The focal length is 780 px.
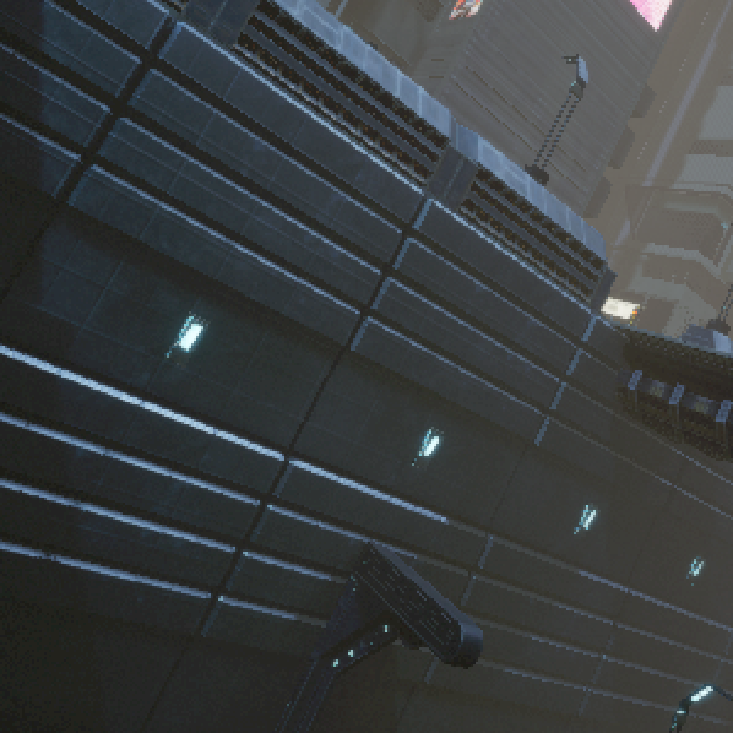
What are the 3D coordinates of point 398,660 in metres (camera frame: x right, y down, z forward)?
(0.85, 6.41, 18.99)

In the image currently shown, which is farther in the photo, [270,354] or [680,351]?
[680,351]

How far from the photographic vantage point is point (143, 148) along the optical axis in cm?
1319

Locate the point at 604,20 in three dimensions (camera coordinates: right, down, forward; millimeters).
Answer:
(10243, -14912, 30991)

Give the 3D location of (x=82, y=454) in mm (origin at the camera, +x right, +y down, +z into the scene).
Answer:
(-4666, 1324, 14216)

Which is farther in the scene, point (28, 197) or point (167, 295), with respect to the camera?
point (167, 295)

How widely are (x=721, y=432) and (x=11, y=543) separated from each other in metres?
14.3

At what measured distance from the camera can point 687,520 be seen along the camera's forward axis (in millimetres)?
23423

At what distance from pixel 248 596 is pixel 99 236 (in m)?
7.63

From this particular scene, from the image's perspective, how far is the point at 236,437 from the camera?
1560 cm

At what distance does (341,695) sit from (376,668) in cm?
90

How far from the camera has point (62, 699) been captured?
611 inches

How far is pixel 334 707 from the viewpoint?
61.3 feet

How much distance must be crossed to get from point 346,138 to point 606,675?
55.6 feet

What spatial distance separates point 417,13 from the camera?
3006cm

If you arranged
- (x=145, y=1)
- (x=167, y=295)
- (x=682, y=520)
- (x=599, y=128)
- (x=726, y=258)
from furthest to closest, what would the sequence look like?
(x=726, y=258), (x=599, y=128), (x=682, y=520), (x=167, y=295), (x=145, y=1)

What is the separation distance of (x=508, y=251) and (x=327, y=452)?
615 cm

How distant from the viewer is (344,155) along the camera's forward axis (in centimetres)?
1495

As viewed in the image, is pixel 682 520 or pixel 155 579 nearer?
pixel 155 579

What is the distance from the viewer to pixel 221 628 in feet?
54.1

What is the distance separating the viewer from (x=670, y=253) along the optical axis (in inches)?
2061

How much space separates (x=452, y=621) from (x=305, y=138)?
9248mm

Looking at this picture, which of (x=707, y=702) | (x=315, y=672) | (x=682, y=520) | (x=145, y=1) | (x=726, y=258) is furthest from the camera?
(x=726, y=258)
